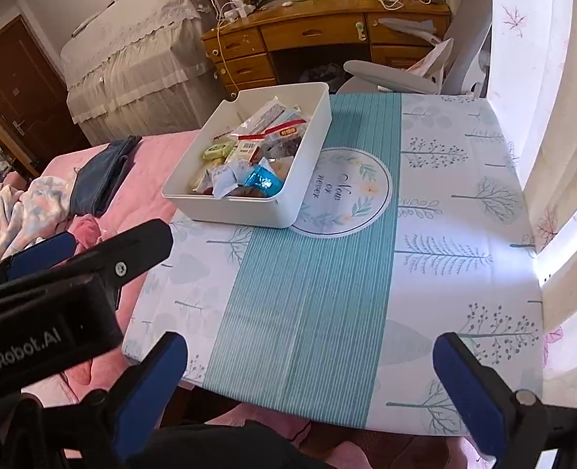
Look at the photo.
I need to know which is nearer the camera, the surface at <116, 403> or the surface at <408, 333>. The closer one is the surface at <116, 403>.
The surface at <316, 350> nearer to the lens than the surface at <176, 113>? Yep.
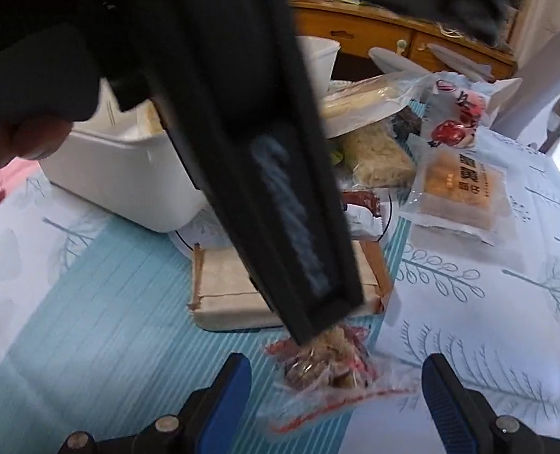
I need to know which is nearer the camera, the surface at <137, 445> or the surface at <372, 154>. The closer one is the surface at <137, 445>.
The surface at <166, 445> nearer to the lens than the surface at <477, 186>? Yep.
